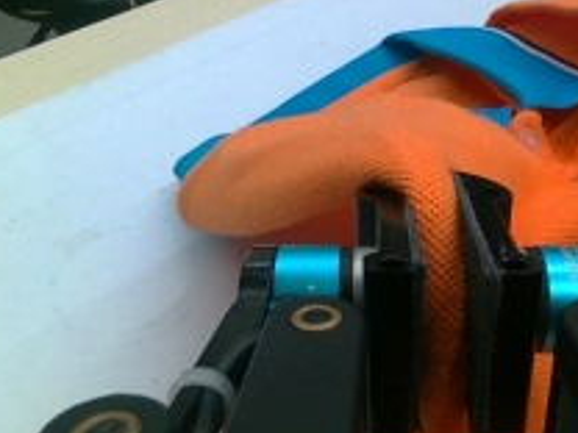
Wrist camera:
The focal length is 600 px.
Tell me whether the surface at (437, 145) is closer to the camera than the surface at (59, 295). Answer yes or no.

yes

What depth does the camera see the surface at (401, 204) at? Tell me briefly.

Roughly 10.3 centimetres.

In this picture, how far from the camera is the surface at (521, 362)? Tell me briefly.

About 8.1 centimetres from the camera.

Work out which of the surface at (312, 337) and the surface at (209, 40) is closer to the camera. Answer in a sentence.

That would be the surface at (312, 337).

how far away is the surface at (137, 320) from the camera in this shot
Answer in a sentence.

I'd estimate 21.9 centimetres.

